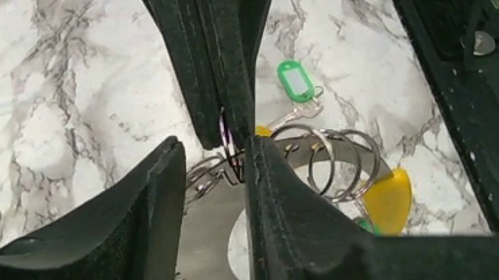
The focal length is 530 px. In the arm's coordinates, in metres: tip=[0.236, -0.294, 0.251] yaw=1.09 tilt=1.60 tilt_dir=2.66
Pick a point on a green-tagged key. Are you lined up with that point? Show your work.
Green-tagged key: at (293, 76)
Spot straight below the gripper: (214, 148)
Offset right in the picture: about 0.040 m
Offset up in the picture: about 0.230 m
Picture right, in the arm's axes = (cos(yaw), sin(yaw)) = (cos(1.09), sin(1.09)) = (0.462, 0.887)
Picture up, in the arm's axes = (-sin(yaw), cos(yaw)) = (-0.887, 0.462)
Move = offset right * picture right + offset up * picture up = 0.040 * (0.462, 0.887) + 0.230 * (-0.887, 0.462) = (-0.186, 0.142) m
Target = tip + move = (0.236, -0.294) + (-0.186, 0.142) = (0.050, -0.152) m
Distance to move = sqrt((-0.186)^2 + 0.142^2) = 0.234 m
Lined up (within 0.02 m)? 0.234 >= 0.02, so no
